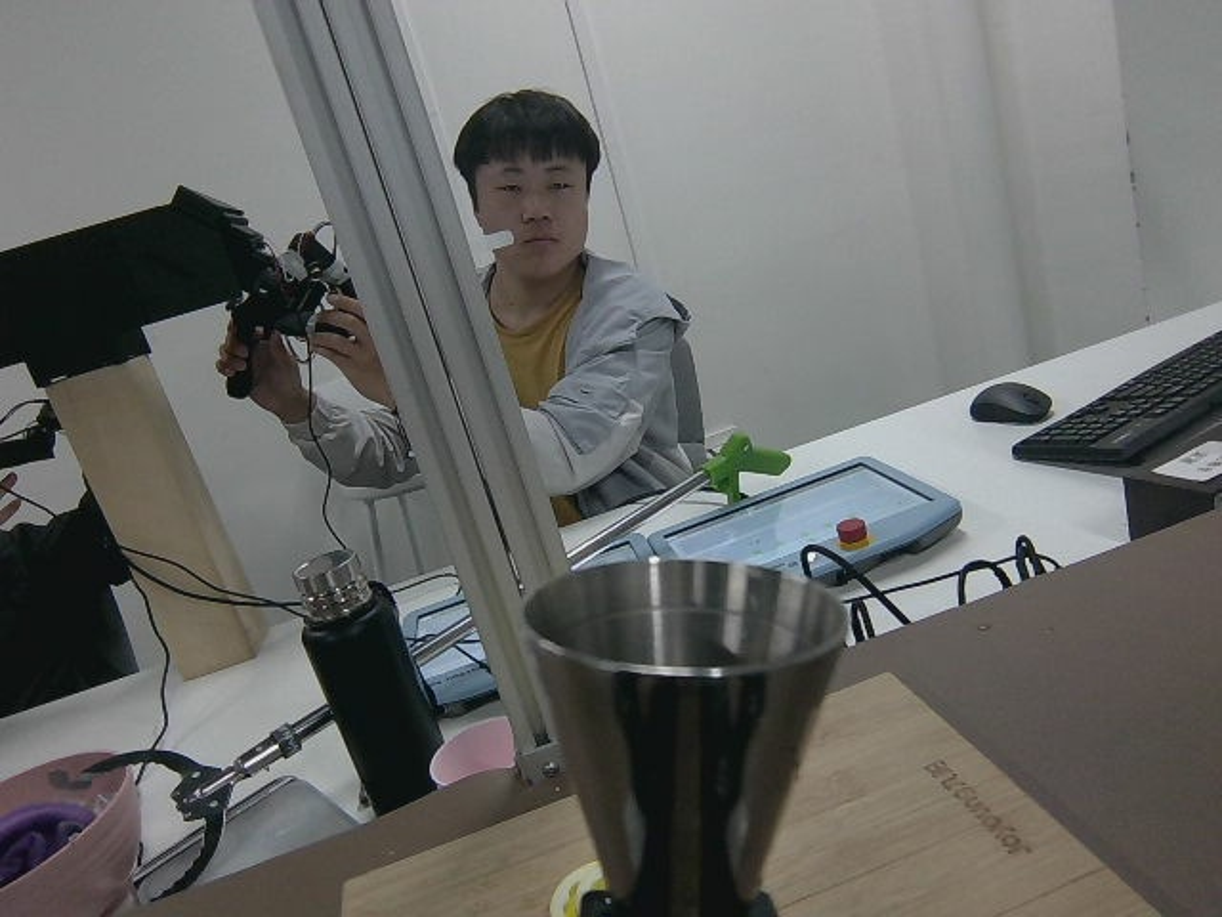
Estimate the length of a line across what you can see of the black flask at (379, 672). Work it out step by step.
True size ≈ 6.6 cm
Edge pixels: (325, 694), (410, 660)
Size in pixels = √((410 - 325)² + (694 - 660)²) = 92 px
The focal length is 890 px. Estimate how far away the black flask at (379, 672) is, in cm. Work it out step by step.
Depth = focal length · true size / size in pixels = 890 · 6.6 / 92 = 63.8 cm
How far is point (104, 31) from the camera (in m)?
2.044
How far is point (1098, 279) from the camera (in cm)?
211.5
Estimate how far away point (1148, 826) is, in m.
0.390
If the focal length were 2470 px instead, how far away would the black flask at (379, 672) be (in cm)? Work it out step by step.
Depth = focal length · true size / size in pixels = 2470 · 6.6 / 92 = 177.2 cm
